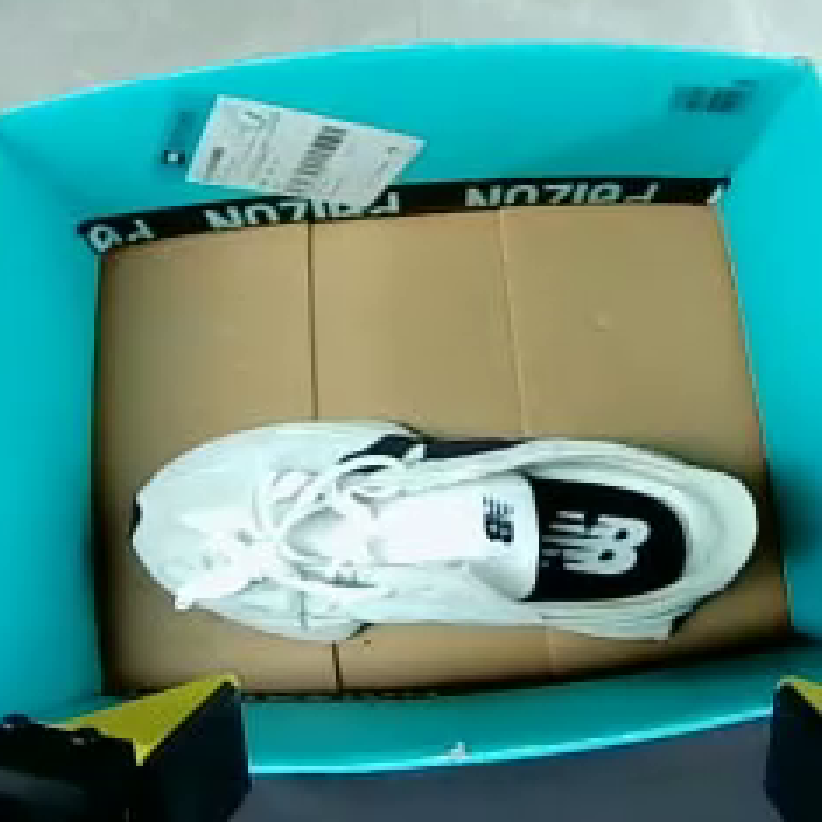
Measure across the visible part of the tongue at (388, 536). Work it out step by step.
Actual span ~ 10.0 cm
Endpoints: (299, 536), (536, 536)
Span in the image = 536 - 299 = 237 px
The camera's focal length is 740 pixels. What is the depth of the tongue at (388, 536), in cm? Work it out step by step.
Distance from the camera = focal length * actual span / span in the image = 740 * 10.0 / 237 = 31.2 cm
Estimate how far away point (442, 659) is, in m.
0.372
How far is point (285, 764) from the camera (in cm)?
21.6
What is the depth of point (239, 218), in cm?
40.2
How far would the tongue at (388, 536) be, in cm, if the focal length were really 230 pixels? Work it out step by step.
Distance from the camera = focal length * actual span / span in the image = 230 * 10.0 / 237 = 9.7 cm
